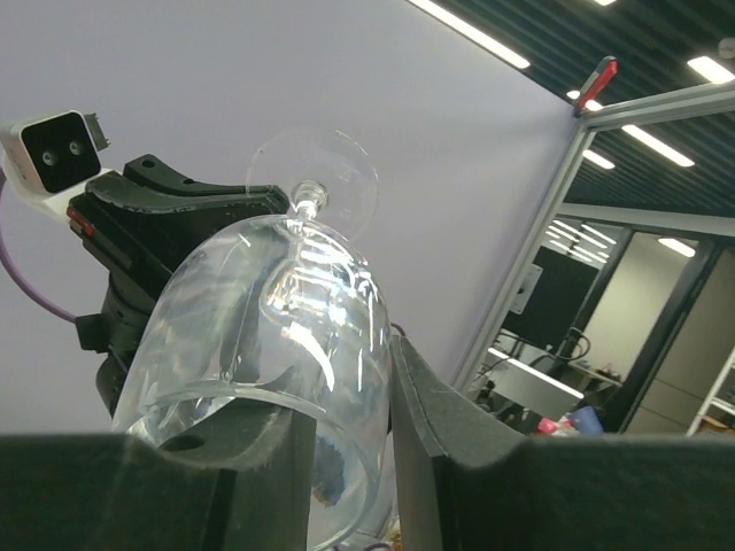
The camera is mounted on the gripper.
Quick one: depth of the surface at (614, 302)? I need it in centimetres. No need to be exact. 614cm.
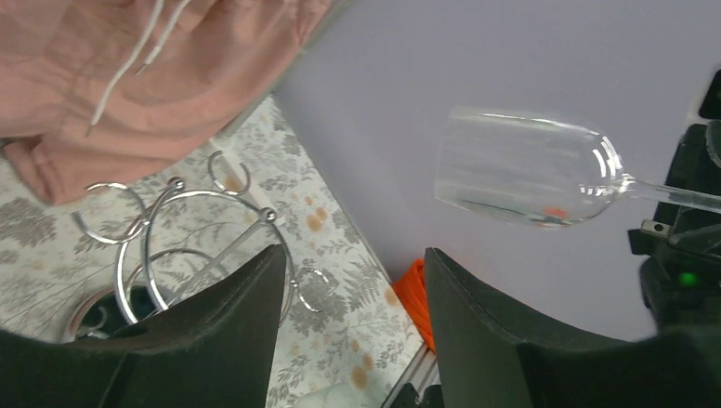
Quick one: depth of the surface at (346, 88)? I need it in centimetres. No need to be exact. 92cm.
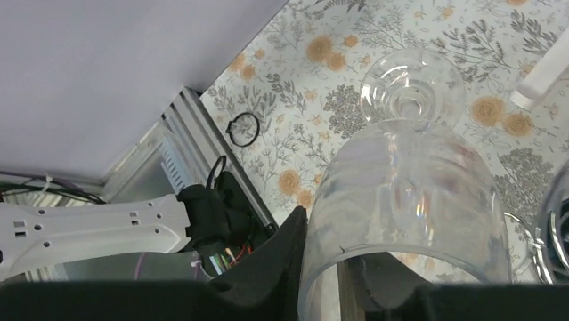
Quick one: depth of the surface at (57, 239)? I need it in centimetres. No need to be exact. 40cm.
